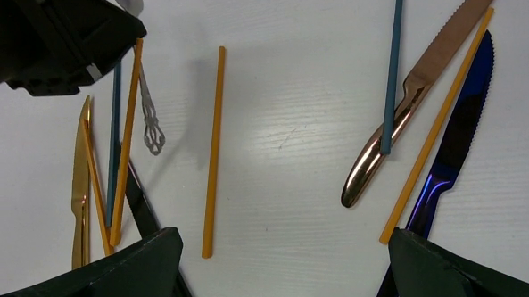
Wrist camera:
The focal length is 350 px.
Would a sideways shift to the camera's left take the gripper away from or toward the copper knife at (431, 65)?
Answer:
away from
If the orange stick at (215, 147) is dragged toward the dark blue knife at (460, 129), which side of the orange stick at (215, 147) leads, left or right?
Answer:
right
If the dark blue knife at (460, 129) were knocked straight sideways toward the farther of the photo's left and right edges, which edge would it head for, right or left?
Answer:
left
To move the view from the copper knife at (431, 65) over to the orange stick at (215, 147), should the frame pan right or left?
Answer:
left
